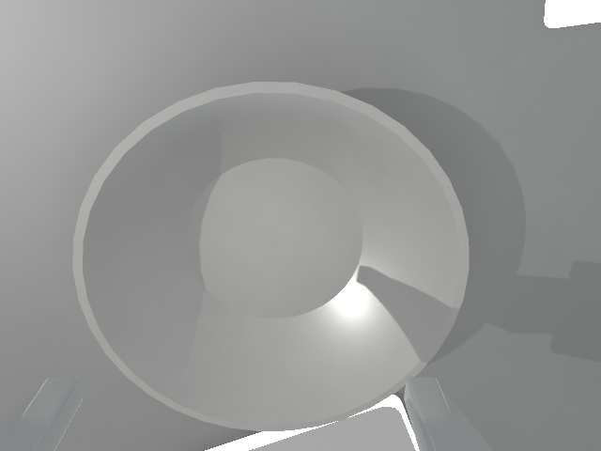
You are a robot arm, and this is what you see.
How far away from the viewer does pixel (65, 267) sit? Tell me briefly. 18.6 centimeters, roughly.
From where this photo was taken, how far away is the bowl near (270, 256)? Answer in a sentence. It's roughly 18.4 centimeters from the lens.
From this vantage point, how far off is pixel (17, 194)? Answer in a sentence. It's roughly 17.3 centimeters from the lens.
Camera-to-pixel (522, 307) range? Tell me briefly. About 20.4 centimeters.
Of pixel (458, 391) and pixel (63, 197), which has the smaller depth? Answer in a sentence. Pixel (63, 197) is closest.
